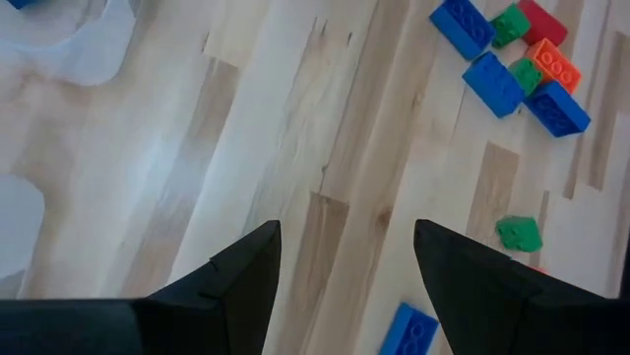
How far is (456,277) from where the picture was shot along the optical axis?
3.15 inches

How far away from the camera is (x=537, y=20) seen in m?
0.34

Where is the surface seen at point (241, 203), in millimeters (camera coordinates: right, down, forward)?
(-66, 20, 274)

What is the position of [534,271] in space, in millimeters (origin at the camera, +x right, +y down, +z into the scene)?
(46, 19, 67)

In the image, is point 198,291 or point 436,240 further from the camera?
point 436,240

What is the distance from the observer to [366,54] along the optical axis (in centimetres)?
31.4

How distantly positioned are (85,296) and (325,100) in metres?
0.25

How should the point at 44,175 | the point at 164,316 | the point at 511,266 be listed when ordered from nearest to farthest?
the point at 164,316
the point at 511,266
the point at 44,175

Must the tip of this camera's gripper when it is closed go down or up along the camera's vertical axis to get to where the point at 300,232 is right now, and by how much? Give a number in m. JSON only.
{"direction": "down", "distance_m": 0.027}

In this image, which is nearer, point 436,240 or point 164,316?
point 164,316

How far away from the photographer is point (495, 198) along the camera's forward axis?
13.51 inches

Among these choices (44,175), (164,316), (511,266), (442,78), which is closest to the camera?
(164,316)

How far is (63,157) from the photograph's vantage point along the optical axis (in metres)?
0.24

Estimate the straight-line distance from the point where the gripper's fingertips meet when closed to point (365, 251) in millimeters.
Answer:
200

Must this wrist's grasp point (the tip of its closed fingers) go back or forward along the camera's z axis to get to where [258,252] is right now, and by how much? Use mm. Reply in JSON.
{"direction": "back", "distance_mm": 30}

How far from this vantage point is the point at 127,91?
0.26m

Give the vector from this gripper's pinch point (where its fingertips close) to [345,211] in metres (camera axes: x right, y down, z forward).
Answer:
(0.015, 0.010, 0.188)

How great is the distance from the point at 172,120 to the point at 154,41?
0.222 ft

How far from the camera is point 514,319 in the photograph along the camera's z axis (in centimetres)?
6.0

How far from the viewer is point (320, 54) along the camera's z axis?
30.1cm

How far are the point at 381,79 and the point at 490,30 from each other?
129mm

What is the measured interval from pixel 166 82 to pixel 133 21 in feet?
0.17

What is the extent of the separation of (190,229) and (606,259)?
47.1 centimetres

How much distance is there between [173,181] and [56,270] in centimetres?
10.5

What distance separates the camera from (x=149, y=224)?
25.5 cm

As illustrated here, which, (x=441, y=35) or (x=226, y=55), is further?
(x=441, y=35)

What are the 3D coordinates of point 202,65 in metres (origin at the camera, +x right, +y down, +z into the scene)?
(-0.099, -0.099, 0.273)
